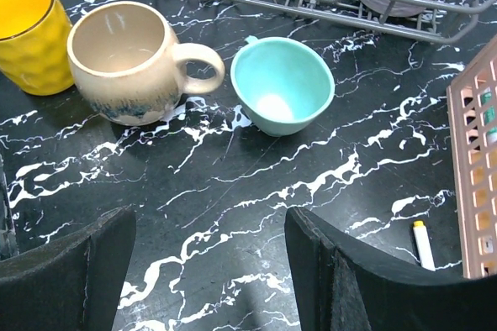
Suppose the image is cut in two down the middle and only the right piece is saved. Is the yellow cup seen at column 13, row 18 in the saved piece? No
If a level laser beam moves downward across the image from its top, which of the yellow cup seen at column 13, row 18 or the mint cup seen at column 282, row 81 does it cross first? The yellow cup
To put a marker next to the mint cup seen at column 282, row 81 on the side farthest from the yellow cup seen at column 13, row 18, should it go on the right or left of the mint cup seen at column 282, row 81 in the photo? Right
If you subtract the horizontal image position of the cream ceramic mug from that of the mint cup seen at column 282, row 81, measured from the left edge, is the result positive? Yes
Is a leftward sweep from the image centre the one that risks meeting the cream ceramic mug? Yes
